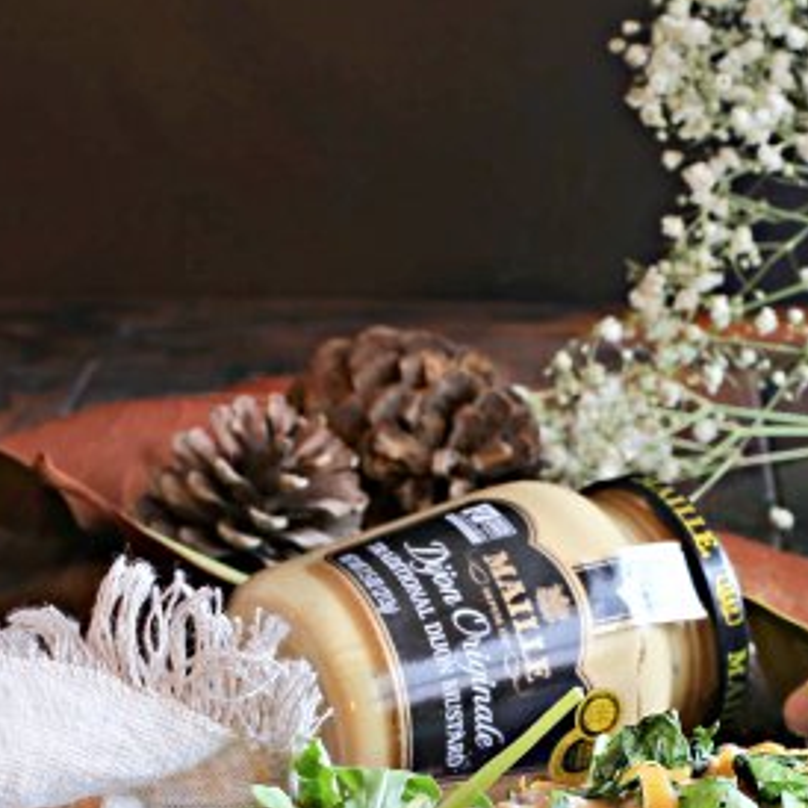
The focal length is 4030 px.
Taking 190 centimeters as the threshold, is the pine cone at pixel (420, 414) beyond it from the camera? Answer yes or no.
no

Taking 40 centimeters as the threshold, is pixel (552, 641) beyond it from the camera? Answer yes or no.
yes

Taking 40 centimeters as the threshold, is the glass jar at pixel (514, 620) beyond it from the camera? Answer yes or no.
yes

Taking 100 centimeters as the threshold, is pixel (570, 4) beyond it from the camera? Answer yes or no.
yes

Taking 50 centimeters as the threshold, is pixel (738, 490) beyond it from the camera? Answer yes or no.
yes

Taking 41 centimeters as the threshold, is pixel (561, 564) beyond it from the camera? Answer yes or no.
yes

